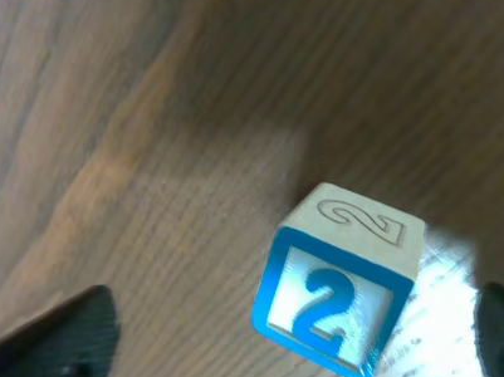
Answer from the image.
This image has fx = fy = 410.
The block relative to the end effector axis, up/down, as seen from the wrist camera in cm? 2 cm up
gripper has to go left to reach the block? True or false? false
